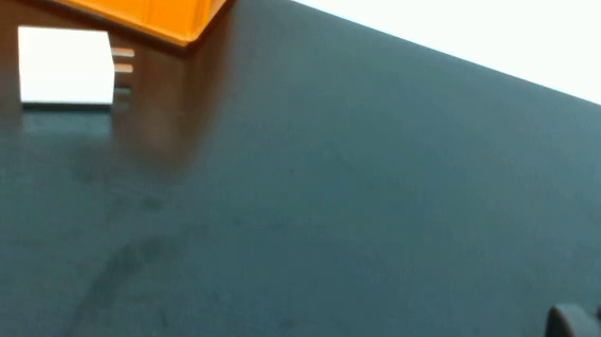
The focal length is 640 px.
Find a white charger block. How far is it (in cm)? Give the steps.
Location: (67, 66)
Endpoints: (65, 103), (67, 29)
Span in pixels = √((67 − 65)² + (103 − 29)²) = 74 px
Real span ≈ 4.7 cm
Distance = focal length × real span / span in pixels = 640 × 4.7 / 74 = 40.6 cm
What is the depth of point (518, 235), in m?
0.447
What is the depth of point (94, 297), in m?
0.312
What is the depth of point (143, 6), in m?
0.481
